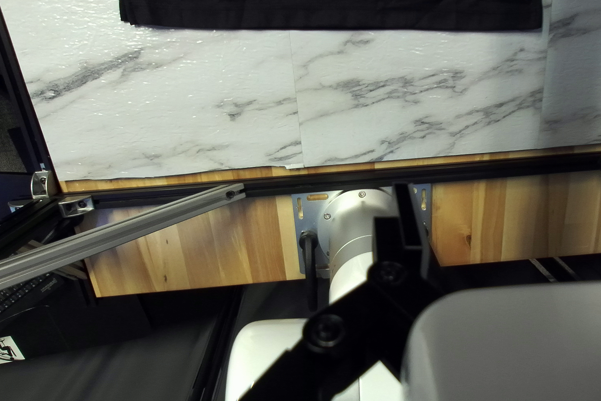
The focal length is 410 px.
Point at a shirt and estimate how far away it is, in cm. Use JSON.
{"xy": [333, 3], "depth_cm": 46.8}
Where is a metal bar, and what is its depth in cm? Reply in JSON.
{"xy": [121, 235], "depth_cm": 42.6}
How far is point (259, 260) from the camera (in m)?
0.585
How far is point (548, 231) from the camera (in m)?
0.594
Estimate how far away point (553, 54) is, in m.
0.504
